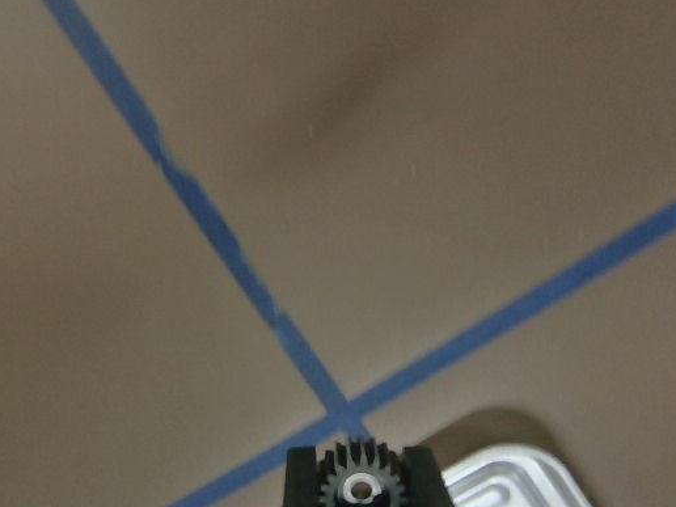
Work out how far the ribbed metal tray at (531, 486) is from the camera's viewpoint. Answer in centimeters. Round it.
26 centimeters
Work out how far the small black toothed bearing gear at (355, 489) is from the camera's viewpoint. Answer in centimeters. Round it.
14 centimeters
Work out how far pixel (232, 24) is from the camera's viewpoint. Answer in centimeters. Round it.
22 centimeters
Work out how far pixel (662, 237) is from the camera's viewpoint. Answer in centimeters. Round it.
24 centimeters
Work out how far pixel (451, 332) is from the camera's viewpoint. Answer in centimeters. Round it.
25 centimeters
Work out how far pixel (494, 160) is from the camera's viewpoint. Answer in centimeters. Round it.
23 centimeters
